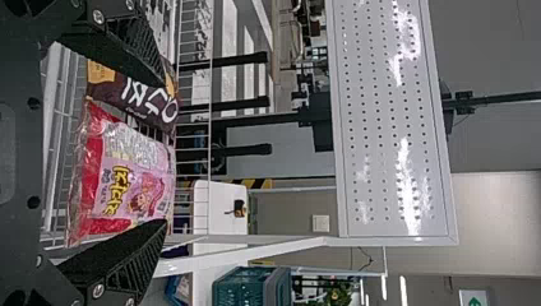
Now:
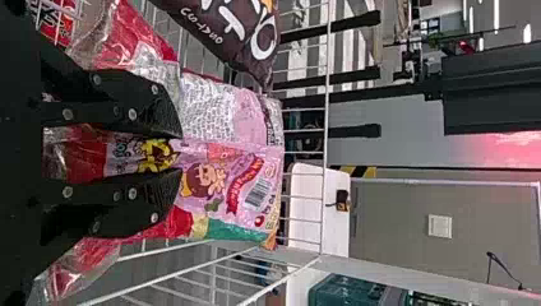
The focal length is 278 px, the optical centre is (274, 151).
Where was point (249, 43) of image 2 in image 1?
[161, 115]
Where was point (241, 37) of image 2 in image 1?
[157, 113]
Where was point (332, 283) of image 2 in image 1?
[233, 275]
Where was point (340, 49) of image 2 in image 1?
[241, 71]
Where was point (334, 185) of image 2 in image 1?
[233, 196]
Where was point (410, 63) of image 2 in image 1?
[304, 84]
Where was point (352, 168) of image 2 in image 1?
[252, 181]
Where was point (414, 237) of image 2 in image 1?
[302, 235]
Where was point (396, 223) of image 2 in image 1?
[288, 225]
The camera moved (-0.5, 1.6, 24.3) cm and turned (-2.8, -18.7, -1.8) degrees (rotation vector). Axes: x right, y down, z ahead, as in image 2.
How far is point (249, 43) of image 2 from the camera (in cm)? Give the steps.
Same point in image 1: (161, 115)
Lens distortion: small
With the camera's turn undone = (161, 115) rotated by (2.8, 18.7, 1.8) degrees = (258, 102)
Parallax in y = 102 - 43 = 59 px
Pixels from centre = 102 - 151 = -49 px
Depth = (focal length × move down - pixels from centre × move ahead) / parallax = (278 × 1.6 - (-49) × 24.3) / 59 = (444.8 - (-1190.7)) / 59 = 1635.5 / 59 = 27.7 cm
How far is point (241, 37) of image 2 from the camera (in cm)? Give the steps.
Same point in image 1: (157, 113)
Lens distortion: small
With the camera's turn undone = (157, 113) rotated by (2.8, 18.7, 1.8) degrees = (255, 100)
Parallax in y = 100 - 37 = 63 px
Pixels from centre = 100 - 151 = -51 px
Depth = (focal length × move down - pixels from centre × move ahead) / parallax = (278 × 1.6 - (-51) × 24.3) / 63 = (444.8 - (-1239.3)) / 63 = 1684.1 / 63 = 26.7 cm
